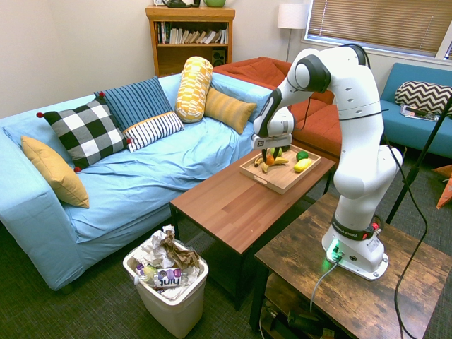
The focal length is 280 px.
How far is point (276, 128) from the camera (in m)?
1.155
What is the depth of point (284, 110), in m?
1.188
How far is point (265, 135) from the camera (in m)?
1.152
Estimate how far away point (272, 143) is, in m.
1.352
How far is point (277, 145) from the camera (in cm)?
136.7
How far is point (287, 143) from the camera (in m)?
1.374
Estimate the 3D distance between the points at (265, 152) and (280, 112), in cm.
25.6
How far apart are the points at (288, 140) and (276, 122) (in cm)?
23.9
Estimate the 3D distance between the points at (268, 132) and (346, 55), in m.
0.425
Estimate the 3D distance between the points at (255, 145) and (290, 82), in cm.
41.2
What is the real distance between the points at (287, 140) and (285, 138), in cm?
1.4
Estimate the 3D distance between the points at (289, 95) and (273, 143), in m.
0.384
